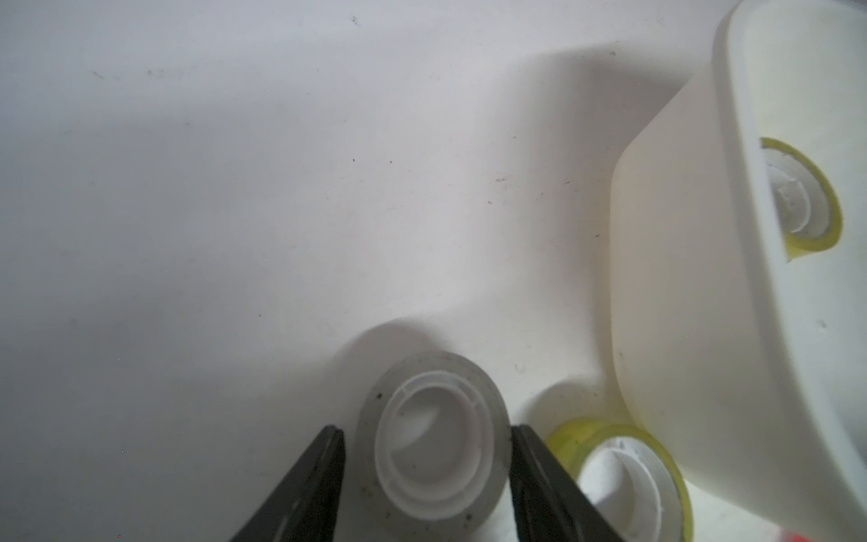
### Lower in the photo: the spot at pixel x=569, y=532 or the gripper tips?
The spot at pixel x=569, y=532.

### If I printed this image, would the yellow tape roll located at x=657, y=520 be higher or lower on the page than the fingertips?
Lower.

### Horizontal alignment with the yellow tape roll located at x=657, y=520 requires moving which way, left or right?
Right.

